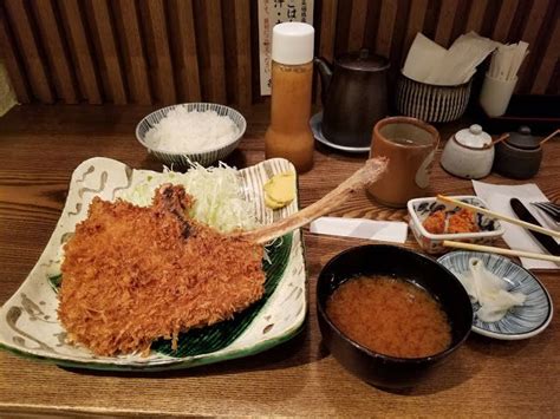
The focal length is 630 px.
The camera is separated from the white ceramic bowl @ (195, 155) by 27 in.
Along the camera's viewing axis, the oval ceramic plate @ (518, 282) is 22 in out.
